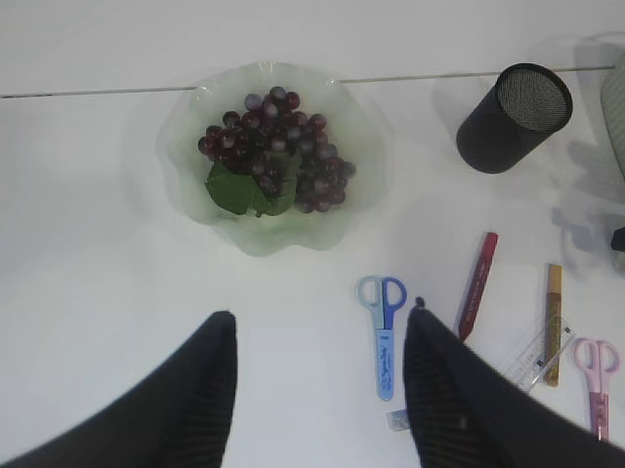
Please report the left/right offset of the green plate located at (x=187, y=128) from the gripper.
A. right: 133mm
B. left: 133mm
B
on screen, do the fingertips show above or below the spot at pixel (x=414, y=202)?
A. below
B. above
A
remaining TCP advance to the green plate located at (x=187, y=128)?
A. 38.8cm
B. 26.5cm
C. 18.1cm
A
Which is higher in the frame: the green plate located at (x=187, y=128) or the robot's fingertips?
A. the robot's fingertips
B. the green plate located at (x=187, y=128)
B
